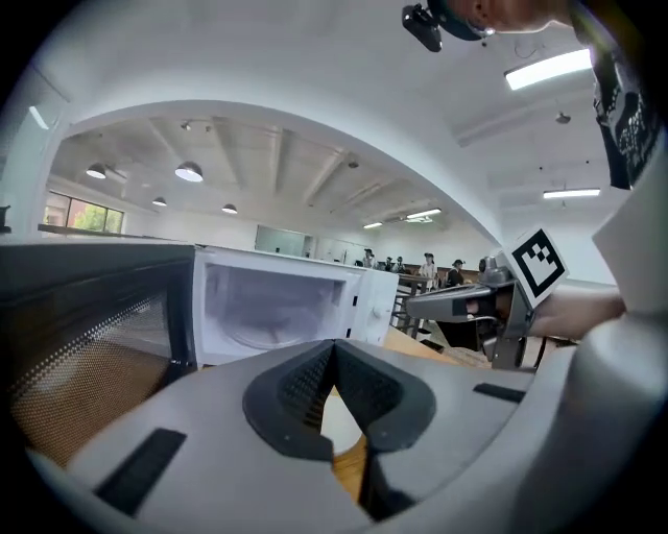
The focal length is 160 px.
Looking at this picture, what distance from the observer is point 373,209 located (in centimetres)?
489.6

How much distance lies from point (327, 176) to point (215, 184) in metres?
3.55

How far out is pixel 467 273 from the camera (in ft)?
11.82

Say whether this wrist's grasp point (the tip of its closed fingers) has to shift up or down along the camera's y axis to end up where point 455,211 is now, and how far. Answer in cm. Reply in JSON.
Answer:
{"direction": "up", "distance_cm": 92.2}

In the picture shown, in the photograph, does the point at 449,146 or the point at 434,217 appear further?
the point at 434,217

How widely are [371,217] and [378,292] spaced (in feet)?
17.04

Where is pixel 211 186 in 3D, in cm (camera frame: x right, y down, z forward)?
(-378.5, -247.0, 390.3)

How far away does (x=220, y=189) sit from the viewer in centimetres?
404.8

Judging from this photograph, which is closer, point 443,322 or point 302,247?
point 443,322

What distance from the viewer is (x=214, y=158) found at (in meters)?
2.97

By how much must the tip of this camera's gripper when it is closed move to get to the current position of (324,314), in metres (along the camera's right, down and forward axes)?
(-0.031, 0.082, 0.308)

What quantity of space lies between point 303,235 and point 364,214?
7.175ft

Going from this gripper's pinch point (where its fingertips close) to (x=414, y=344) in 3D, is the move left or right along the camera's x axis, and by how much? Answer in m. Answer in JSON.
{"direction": "right", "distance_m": 0.304}

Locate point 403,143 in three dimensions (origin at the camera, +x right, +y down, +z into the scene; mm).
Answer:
(786, -1354, 1406)

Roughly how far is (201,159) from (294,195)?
300.4 cm

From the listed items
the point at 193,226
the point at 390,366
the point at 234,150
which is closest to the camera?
the point at 390,366

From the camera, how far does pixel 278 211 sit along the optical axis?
15.948 feet

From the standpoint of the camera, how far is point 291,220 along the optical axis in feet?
16.43

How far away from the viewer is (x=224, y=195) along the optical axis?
4.14 m

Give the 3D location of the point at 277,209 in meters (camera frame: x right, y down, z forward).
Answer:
(-1.814, -1.834, 4.843)

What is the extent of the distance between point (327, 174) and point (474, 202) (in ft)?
10.59

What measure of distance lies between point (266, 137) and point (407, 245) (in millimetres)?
5036

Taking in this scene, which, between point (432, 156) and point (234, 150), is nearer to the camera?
point (432, 156)

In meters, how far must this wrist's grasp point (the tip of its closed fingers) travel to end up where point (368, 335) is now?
0.26

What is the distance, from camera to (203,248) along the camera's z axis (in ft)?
0.71

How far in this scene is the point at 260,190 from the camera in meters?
4.59

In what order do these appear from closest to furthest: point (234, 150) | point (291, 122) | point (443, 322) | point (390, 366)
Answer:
point (390, 366)
point (443, 322)
point (291, 122)
point (234, 150)
